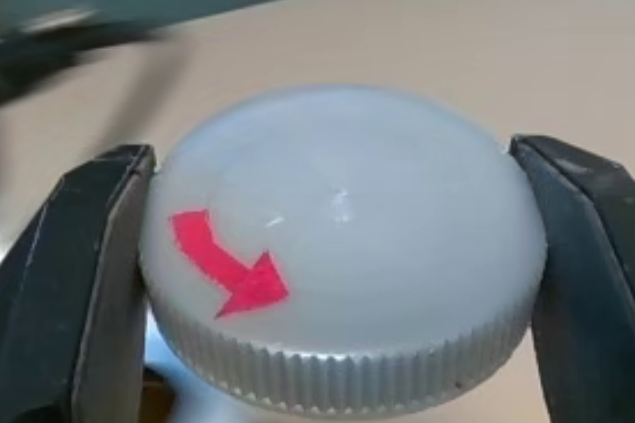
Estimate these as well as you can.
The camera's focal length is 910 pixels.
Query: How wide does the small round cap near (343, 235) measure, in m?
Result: 0.050 m.
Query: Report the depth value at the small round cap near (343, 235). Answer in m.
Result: 0.113 m.
